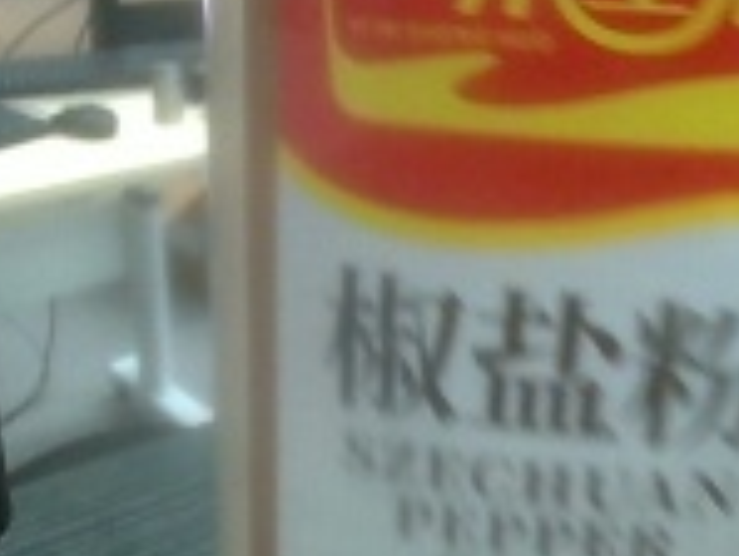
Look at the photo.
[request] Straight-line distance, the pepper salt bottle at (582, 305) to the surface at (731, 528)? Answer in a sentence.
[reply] My estimate is 2.6 cm.
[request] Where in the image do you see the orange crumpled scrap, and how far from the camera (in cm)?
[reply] The camera can't see the orange crumpled scrap from here.
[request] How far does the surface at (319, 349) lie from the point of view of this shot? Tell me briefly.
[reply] About 10.2 cm from the camera.
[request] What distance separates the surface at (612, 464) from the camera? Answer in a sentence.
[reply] I'd say 9.7 cm.
